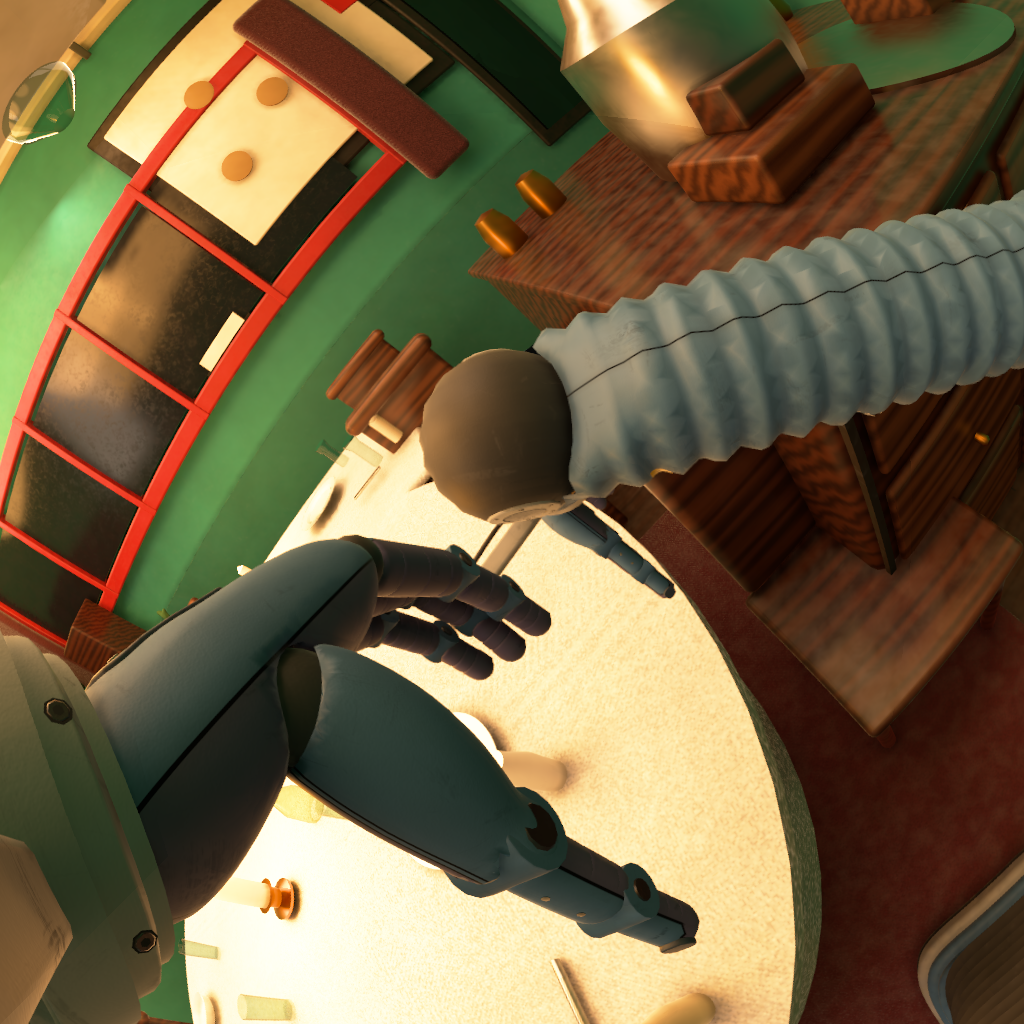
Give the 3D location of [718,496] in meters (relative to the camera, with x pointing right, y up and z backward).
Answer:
(0.325, 0.024, -0.756)

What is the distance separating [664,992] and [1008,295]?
72.0 cm

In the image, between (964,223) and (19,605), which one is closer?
(964,223)

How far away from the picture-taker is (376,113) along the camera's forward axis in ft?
6.792

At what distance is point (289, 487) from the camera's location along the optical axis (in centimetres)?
317.1

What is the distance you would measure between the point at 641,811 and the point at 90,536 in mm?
3814

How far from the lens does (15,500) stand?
7.777 feet

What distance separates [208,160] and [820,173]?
9.628 feet

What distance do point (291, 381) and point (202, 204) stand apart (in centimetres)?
124.4

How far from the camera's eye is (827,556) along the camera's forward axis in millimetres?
856

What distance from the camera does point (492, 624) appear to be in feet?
0.713

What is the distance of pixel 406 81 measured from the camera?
209.8cm

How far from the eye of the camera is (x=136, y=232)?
2.016 m

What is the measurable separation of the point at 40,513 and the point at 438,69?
12.745 feet

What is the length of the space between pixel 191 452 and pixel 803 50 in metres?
3.603

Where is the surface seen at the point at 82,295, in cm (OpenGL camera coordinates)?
(-252.4, 127.2, -204.2)

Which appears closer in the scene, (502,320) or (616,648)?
(616,648)

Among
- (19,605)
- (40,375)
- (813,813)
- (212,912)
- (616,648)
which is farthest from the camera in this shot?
(19,605)

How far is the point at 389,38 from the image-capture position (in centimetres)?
191.9

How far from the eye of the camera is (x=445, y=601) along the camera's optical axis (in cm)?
18.5

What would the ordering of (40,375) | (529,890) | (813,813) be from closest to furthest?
(529,890) < (813,813) < (40,375)

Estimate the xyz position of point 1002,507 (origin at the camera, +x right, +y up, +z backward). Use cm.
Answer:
(130.4, 1.2, -90.5)
